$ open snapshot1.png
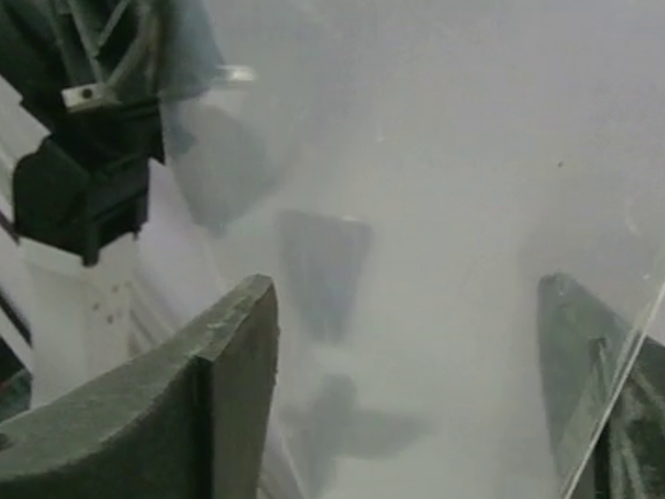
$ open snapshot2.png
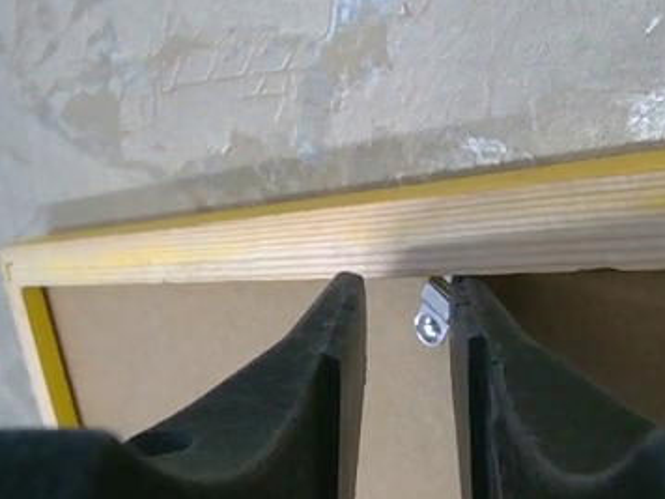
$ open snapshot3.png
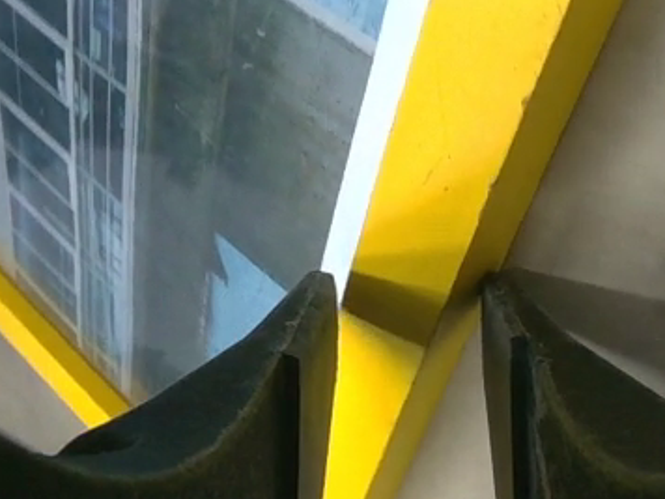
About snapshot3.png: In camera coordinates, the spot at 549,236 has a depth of fourteen centimetres.
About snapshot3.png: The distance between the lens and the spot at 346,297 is fifteen centimetres.
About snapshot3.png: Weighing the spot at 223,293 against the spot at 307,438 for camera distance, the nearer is the spot at 307,438.
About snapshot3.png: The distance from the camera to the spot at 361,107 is fifteen centimetres.
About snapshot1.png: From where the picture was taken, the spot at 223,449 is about ten centimetres away.
